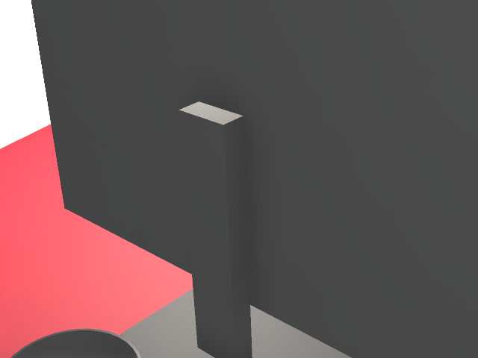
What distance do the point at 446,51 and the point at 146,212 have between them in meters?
0.419

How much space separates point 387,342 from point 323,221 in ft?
0.383

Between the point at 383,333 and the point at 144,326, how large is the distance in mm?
301

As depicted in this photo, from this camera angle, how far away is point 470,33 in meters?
0.505

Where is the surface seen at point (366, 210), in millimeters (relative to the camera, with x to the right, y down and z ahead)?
(102, 25, 623)

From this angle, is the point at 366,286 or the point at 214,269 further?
the point at 214,269

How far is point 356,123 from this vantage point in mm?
597

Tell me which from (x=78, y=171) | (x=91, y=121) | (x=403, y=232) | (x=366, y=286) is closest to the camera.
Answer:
(x=403, y=232)

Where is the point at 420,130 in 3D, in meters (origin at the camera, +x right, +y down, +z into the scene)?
(0.130, -0.035, 0.559)

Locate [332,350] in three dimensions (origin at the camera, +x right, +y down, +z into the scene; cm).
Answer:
(9.7, 17.9, 80.8)

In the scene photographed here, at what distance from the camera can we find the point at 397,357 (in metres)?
0.659

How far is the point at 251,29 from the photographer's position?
0.637 meters

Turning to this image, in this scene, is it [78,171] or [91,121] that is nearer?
[91,121]

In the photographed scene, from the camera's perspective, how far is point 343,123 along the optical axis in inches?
23.86

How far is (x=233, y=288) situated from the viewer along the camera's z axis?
743 mm

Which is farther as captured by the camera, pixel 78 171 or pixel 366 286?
pixel 78 171

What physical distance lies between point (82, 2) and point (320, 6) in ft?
0.991

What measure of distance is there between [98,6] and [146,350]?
1.173 ft

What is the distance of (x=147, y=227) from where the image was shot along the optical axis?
85.3cm

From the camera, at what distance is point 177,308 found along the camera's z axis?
0.883m

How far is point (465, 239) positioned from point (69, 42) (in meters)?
0.471

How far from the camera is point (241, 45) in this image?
65.1 centimetres

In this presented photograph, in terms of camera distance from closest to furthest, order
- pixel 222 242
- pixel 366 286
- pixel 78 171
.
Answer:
pixel 366 286
pixel 222 242
pixel 78 171
